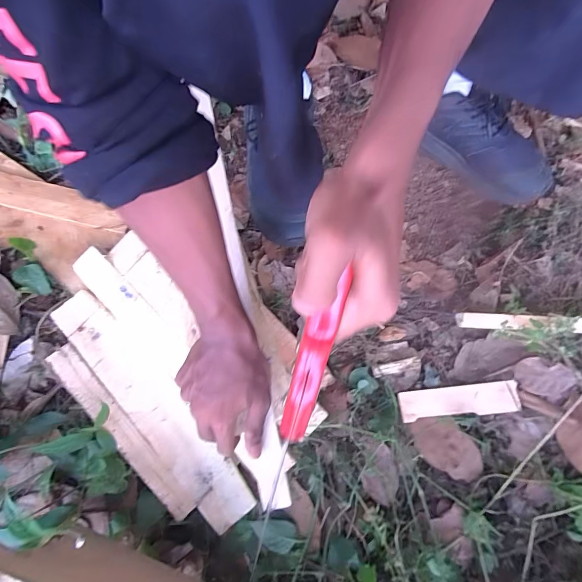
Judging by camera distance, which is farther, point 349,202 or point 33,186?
point 33,186

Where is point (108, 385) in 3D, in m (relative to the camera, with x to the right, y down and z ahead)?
(-0.232, 0.119, 0.453)

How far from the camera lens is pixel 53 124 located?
19.3 centimetres

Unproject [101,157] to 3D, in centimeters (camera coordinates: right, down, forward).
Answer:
(-11.0, -7.8, 20.8)

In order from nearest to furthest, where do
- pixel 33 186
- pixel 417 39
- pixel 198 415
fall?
pixel 417 39 → pixel 198 415 → pixel 33 186

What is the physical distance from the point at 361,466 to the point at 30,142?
25.13 inches

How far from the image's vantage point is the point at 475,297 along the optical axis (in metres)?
0.50

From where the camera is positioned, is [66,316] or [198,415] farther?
[66,316]

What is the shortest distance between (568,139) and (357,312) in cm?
58.9

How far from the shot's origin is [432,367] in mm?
478

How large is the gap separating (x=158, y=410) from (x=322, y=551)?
25.5cm

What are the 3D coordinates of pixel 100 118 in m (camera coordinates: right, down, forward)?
(-0.106, -0.095, 0.198)

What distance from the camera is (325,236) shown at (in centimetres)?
17.7

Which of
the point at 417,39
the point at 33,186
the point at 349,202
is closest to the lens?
the point at 349,202

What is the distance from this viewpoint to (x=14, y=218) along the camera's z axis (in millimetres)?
501

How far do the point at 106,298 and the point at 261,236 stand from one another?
0.746 feet

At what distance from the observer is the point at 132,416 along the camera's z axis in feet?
1.47

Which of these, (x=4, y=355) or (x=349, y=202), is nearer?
(x=349, y=202)

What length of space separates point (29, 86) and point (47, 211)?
378mm

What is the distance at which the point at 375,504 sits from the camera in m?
0.43

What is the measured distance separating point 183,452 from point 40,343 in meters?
0.24

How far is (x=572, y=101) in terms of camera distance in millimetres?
433

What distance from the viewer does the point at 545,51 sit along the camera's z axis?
399 mm
